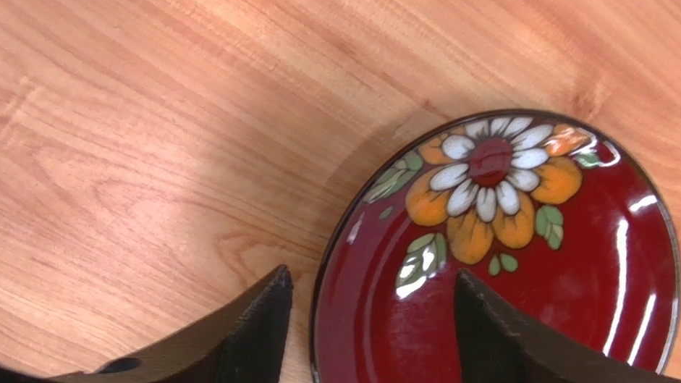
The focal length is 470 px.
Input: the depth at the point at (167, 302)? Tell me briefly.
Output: From the lens, the point at (167, 302) is about 16.8 cm away.
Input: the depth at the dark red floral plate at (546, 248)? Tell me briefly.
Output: From the lens, the dark red floral plate at (546, 248) is about 18.6 cm away.
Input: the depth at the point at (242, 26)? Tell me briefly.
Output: From the lens, the point at (242, 26) is about 16.7 cm away.
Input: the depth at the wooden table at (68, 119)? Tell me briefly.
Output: From the lens, the wooden table at (68, 119) is about 15.8 cm away.
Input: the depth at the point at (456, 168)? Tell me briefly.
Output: From the lens, the point at (456, 168) is about 17.3 cm away.
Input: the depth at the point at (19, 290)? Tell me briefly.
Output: From the lens, the point at (19, 290) is about 15.9 cm away.
